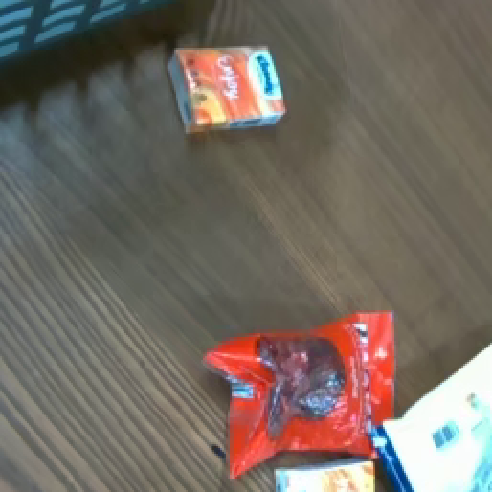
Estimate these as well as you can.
Q: With an aperture of 6 centimeters, is the gripper too narrow for the orange tissue pack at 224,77? Answer yes or no.
A: yes
Q: From the orange tissue pack, is the red snack bag at 313,380 down or up in the frame?
A: down
Q: The red snack bag at 313,380: which way does the barcode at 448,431 have to move to get there, right or left?
A: left
Q: Moving the barcode horizontally to reach the orange tissue pack: right or left?
A: left
Q: To land on the barcode, should the orange tissue pack move up or down on screen?
A: down
